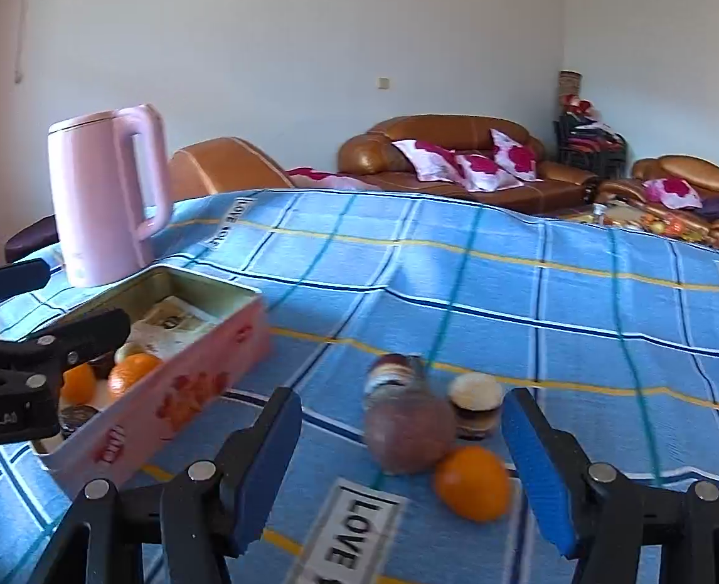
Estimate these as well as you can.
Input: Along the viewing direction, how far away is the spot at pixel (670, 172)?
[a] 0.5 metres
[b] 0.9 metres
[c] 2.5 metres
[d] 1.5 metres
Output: [c] 2.5 metres
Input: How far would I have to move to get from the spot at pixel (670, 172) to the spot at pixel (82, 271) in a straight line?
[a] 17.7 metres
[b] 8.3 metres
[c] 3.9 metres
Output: [c] 3.9 metres
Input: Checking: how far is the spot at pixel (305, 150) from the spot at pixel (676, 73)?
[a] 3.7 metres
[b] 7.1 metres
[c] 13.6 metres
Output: [a] 3.7 metres
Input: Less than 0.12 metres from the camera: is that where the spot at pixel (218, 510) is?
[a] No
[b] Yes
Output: [b] Yes
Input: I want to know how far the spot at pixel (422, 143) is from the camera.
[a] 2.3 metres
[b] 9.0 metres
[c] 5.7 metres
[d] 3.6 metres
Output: [a] 2.3 metres
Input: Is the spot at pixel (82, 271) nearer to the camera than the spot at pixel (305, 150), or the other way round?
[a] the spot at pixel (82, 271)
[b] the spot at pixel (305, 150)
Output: [a] the spot at pixel (82, 271)
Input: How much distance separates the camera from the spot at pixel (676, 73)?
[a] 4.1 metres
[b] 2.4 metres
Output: [b] 2.4 metres
